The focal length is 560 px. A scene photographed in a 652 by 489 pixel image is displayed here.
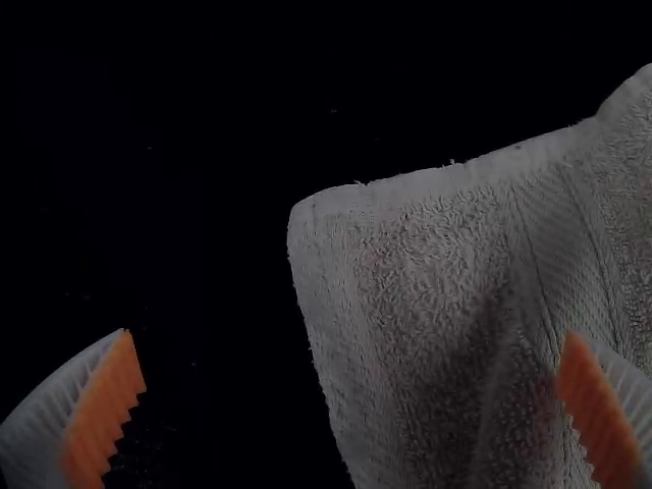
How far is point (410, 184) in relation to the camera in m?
0.154

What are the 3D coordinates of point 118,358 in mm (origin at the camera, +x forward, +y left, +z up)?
(112, 52, -23)

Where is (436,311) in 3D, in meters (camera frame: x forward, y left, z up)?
(0.144, -0.021, -0.015)

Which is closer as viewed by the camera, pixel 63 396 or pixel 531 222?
pixel 63 396

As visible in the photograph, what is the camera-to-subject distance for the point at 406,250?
148 millimetres

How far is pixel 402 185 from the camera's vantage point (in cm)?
15.3

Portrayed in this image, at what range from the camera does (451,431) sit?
0.134 m

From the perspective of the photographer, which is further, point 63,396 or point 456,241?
point 456,241

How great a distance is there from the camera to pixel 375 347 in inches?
5.54

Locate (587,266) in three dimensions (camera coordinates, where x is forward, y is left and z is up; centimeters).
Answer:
(14.4, -6.4, -0.3)

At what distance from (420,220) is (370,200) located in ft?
0.048

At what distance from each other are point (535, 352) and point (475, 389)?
0.061 ft

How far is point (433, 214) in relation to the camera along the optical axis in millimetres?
152

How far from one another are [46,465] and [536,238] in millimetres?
133

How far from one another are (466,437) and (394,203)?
0.066m

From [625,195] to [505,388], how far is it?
67 millimetres

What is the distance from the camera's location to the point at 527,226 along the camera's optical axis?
15.0cm

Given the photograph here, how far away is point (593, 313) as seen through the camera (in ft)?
0.462

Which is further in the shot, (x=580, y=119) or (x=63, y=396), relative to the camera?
(x=580, y=119)

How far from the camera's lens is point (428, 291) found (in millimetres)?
145
